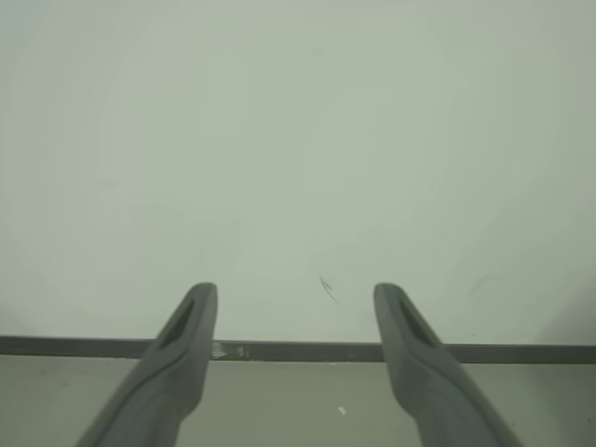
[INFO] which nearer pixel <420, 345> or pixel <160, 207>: pixel <420, 345>
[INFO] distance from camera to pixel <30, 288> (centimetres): 68.4
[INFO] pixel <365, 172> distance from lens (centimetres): 56.5
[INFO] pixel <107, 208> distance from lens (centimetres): 60.6
